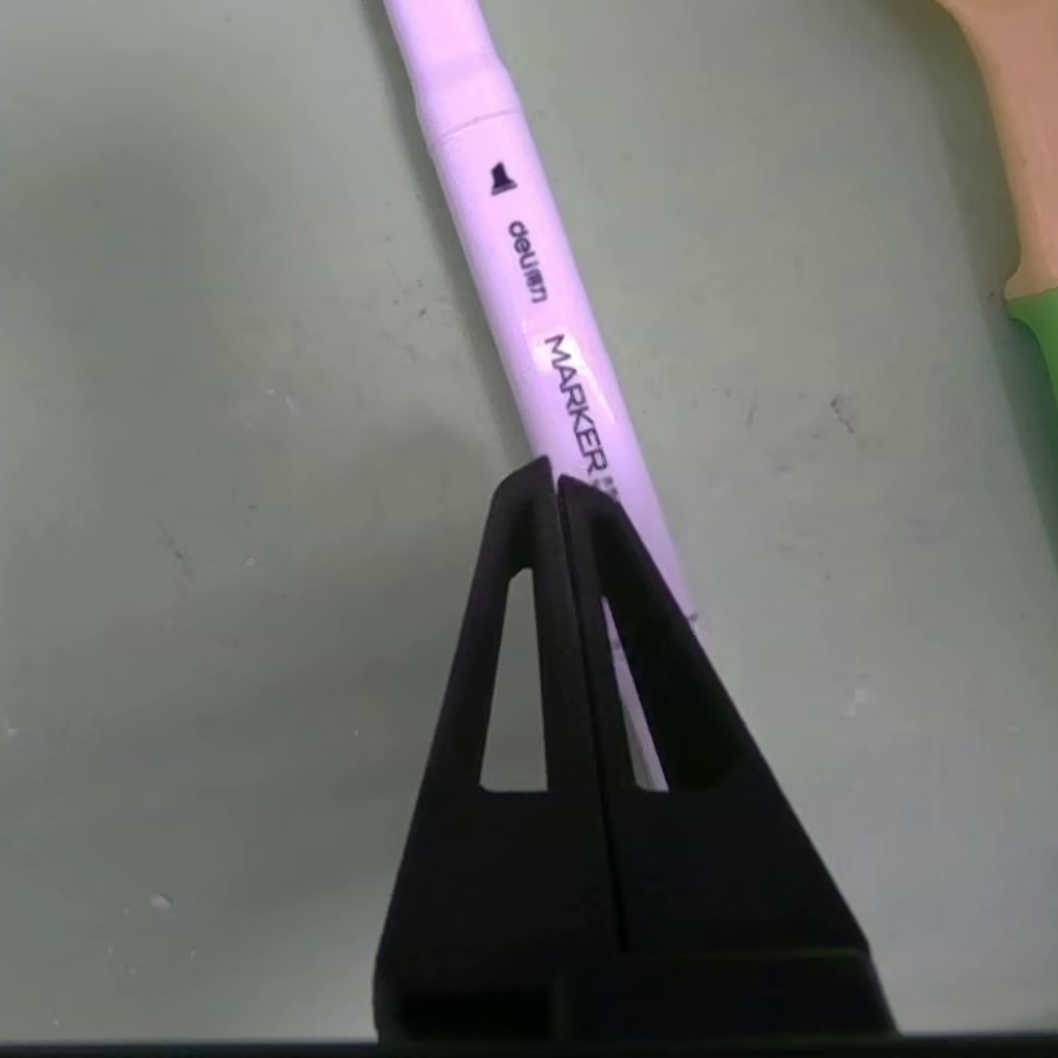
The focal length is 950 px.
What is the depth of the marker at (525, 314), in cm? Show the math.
True size ≈ 1.5 cm
Endpoints: (489, 327), (585, 294)
Apparent size = √((585 - 489)² + (327 - 294)²) = 102 px
Depth = focal length · true size / apparent size = 950 · 1.5 / 102 = 14.0 cm
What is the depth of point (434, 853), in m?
0.081
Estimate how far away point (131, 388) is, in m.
0.159
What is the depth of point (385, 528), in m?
0.158
